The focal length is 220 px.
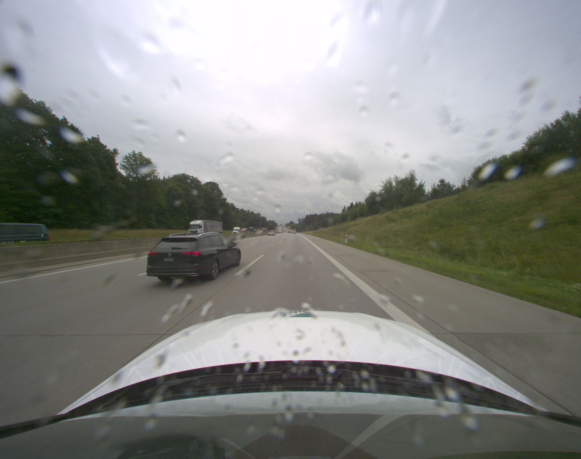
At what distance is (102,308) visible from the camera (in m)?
4.19

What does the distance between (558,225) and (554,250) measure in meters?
2.74

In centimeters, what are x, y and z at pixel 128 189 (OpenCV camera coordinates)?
(-4763, -1110, 6236)

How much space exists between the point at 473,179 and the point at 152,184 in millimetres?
89265

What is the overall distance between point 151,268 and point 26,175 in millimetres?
57347

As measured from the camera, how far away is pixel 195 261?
218 inches

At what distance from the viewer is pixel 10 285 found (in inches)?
253

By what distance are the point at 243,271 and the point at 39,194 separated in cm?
5354

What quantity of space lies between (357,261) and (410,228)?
50.7ft

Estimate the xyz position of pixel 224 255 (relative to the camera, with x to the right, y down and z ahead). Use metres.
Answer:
(-2.46, 0.94, 7.64)

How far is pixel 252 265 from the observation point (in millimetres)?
9559

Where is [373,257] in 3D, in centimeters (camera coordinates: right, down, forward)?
(417, 155, 1154)

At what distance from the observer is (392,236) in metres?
23.5

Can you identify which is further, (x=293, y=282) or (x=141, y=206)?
(x=141, y=206)

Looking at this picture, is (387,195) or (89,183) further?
(387,195)

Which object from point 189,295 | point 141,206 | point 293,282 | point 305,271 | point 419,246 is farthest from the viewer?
point 141,206

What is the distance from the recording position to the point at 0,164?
3591 centimetres

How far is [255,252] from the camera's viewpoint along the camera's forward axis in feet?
50.9

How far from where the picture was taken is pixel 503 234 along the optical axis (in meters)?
11.6

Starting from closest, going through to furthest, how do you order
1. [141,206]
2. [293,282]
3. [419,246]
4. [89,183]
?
[293,282] → [419,246] → [89,183] → [141,206]

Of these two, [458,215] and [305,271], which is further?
[458,215]

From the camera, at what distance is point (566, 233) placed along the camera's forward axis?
9.14 meters

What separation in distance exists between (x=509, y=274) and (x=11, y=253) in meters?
19.0
